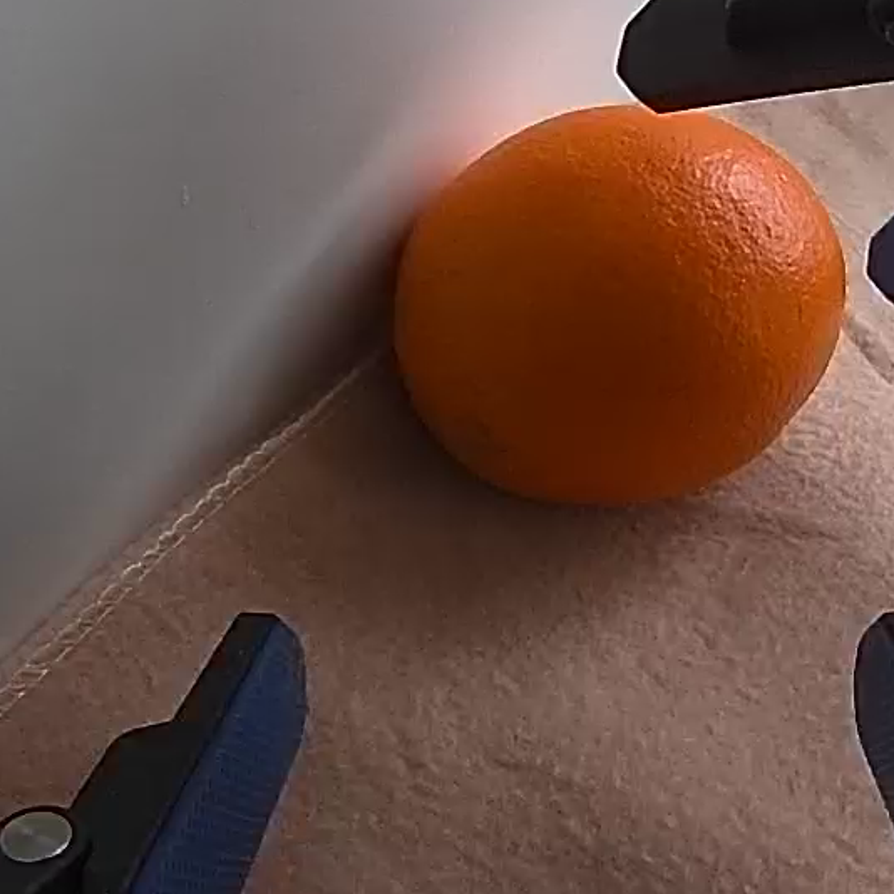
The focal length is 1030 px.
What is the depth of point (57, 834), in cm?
7.4
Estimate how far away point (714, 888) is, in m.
0.117
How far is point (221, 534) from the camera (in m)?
0.128
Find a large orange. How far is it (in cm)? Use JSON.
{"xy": [623, 295], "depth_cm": 13.3}
